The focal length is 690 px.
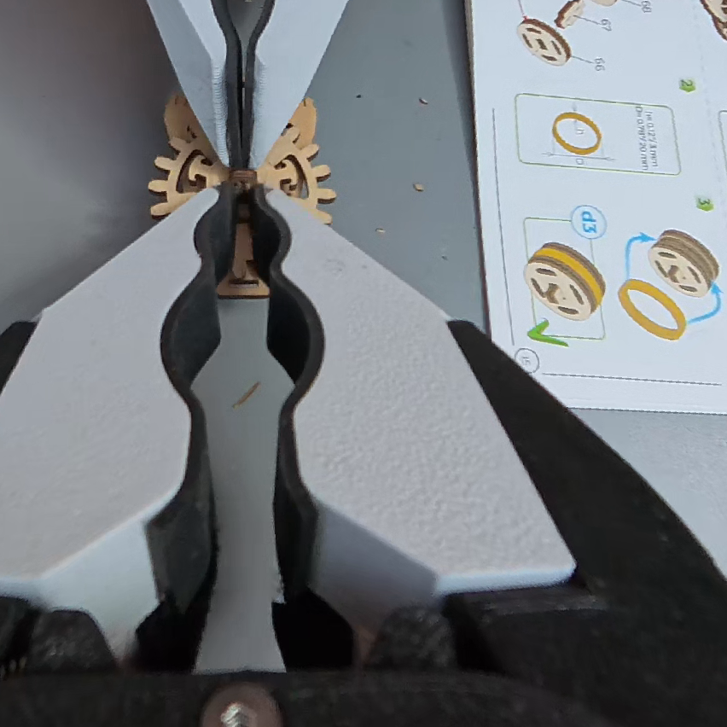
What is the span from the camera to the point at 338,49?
0.193 metres

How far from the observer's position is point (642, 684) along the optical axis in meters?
0.066

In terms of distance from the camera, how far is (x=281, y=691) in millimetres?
57

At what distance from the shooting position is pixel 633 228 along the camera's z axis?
20.1cm

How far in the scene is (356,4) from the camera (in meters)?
0.197

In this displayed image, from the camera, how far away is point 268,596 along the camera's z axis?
0.526 ft
